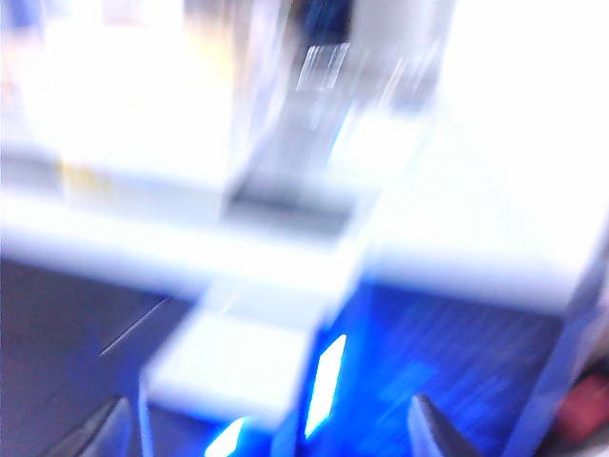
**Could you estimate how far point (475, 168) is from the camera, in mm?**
226 millimetres

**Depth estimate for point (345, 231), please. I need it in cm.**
15.9 centimetres

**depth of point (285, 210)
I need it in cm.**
16.8 centimetres

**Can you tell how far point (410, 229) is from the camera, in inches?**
6.5 inches

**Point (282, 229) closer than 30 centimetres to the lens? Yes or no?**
yes

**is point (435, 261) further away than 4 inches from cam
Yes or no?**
yes

